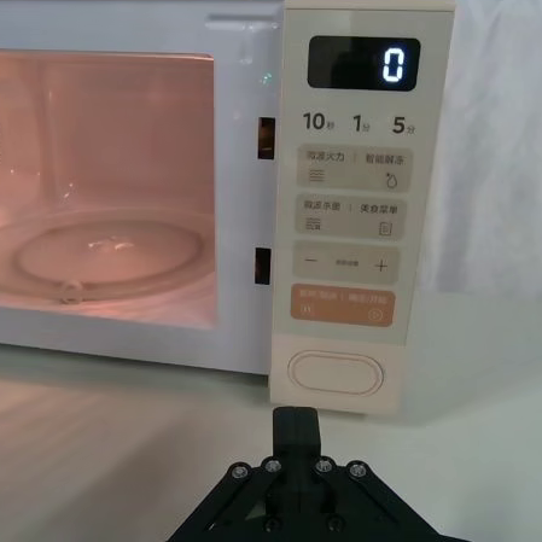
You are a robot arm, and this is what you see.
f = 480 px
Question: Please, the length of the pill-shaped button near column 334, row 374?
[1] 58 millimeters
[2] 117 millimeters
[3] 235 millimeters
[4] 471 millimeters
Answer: 1

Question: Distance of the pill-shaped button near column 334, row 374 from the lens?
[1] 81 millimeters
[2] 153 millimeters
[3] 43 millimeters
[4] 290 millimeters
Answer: 4

